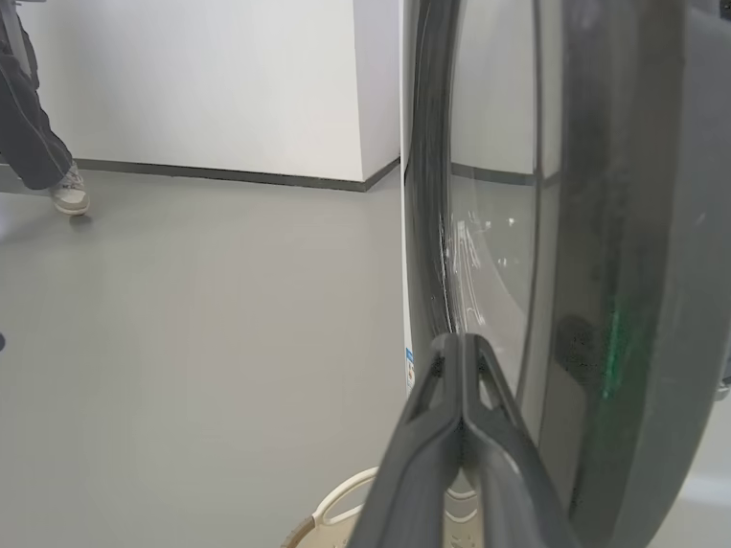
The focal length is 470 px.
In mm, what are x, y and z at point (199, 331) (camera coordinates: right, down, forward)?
(-318, 113, 981)

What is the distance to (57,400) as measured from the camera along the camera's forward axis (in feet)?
2.702

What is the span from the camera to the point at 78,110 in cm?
202.5

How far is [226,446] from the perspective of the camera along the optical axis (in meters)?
0.707

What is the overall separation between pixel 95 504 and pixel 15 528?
8.5cm

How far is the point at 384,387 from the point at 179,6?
5.235 ft

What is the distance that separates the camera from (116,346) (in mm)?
957

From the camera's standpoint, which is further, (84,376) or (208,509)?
(84,376)

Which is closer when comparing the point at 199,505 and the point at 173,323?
the point at 199,505

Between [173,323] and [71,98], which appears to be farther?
[71,98]

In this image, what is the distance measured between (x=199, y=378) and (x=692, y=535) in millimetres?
755

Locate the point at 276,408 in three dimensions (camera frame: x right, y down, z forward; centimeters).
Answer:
(-13.7, 21.1, 77.1)

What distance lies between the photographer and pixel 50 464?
70.4 centimetres

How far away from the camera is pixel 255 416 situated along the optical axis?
0.759 metres

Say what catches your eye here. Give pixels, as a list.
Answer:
- door [648,262]

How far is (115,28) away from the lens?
5.992 feet

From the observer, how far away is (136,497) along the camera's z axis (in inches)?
25.28

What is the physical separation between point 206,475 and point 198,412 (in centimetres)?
13.1
